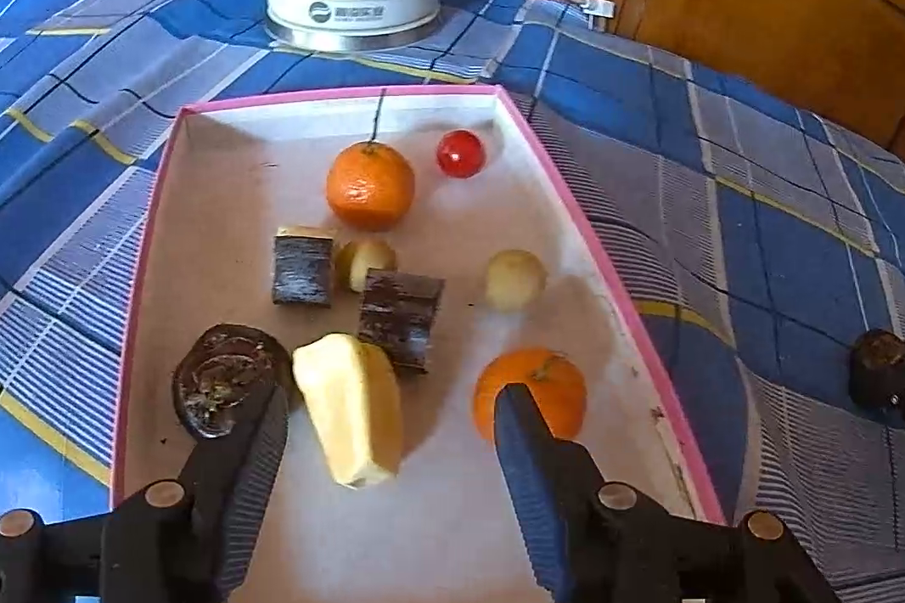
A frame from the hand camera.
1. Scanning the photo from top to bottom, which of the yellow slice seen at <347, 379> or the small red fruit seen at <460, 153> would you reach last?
the yellow slice
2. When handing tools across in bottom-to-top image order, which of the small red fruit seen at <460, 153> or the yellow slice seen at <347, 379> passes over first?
the yellow slice
